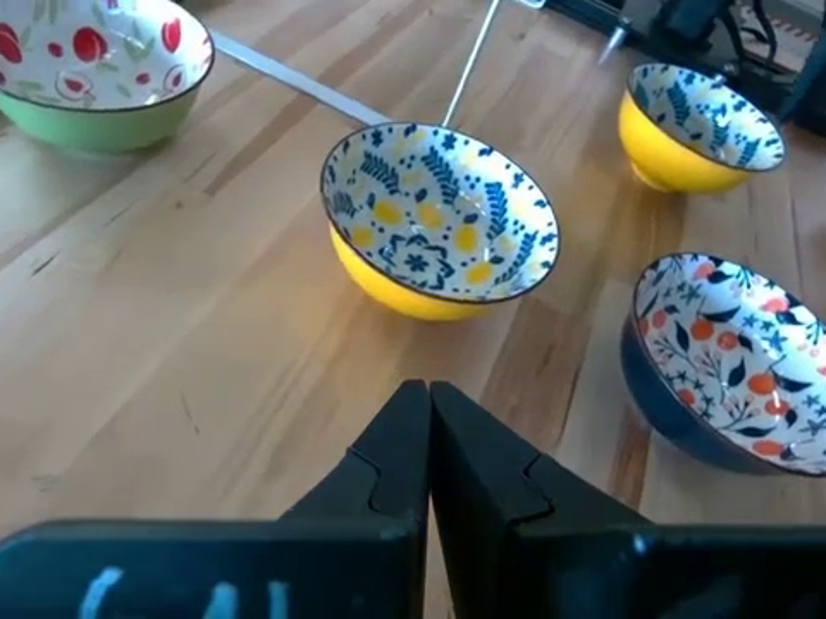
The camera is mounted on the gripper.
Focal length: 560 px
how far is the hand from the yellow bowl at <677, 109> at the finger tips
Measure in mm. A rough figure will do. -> 437mm.
